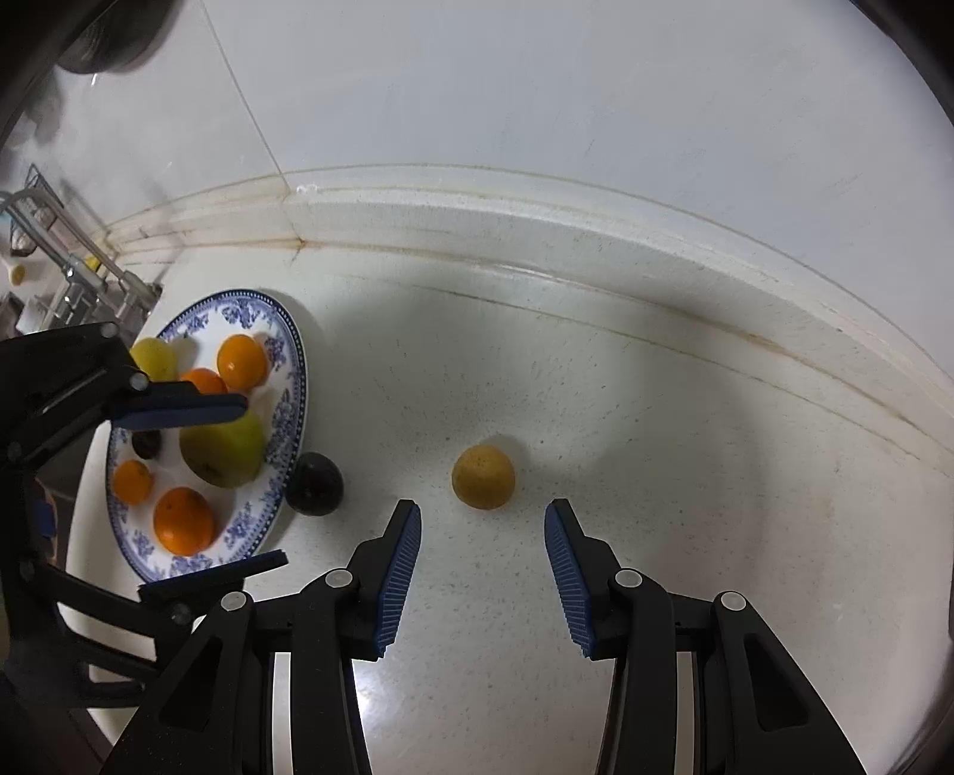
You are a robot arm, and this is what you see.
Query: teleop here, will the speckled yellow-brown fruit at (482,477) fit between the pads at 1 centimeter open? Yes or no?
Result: no
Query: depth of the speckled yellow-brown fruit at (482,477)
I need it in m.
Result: That's 0.151 meters.
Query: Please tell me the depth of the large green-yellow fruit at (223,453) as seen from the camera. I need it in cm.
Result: It's roughly 14.8 centimeters from the lens.
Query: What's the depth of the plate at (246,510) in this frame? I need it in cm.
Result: 16.5 centimeters or so.
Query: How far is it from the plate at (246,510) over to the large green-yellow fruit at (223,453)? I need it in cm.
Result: Approximately 3.7 centimeters.
